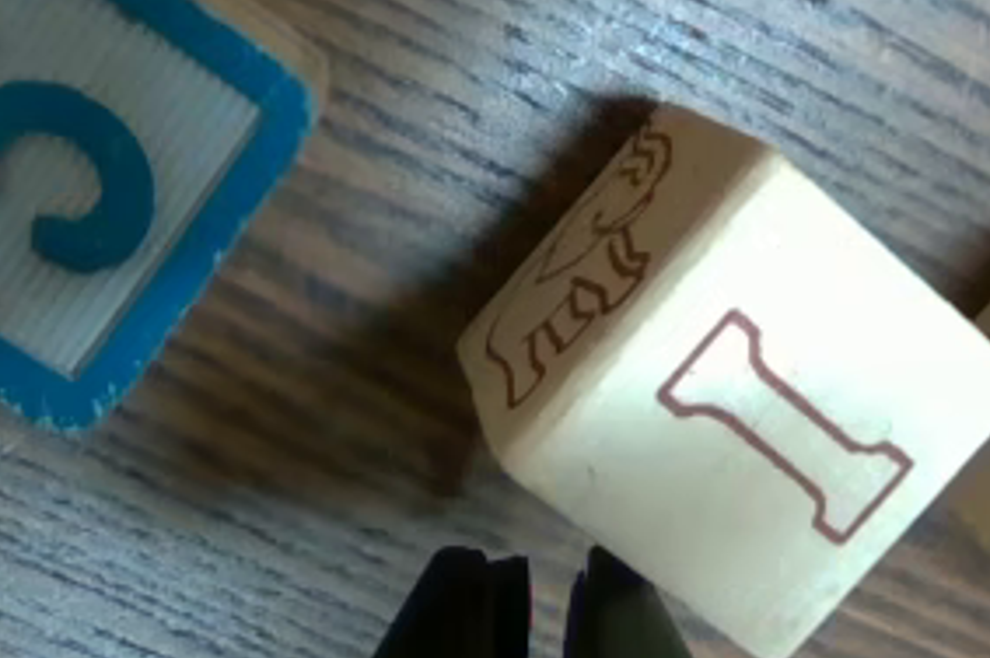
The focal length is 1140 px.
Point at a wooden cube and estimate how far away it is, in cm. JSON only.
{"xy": [736, 386], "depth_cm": 8.4}
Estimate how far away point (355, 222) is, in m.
0.11
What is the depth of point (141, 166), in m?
0.07
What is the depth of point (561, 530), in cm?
11.6
